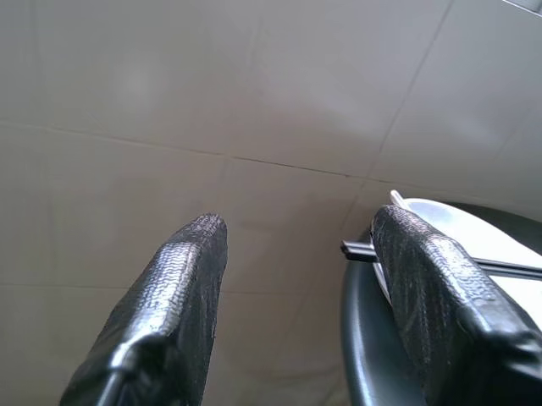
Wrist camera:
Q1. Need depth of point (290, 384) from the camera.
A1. approximately 81.9 centimeters

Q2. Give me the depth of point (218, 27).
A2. approximately 31.3 centimeters

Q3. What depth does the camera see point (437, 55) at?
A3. approximately 36.9 centimeters

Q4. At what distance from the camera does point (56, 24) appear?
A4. approximately 28.9 centimeters

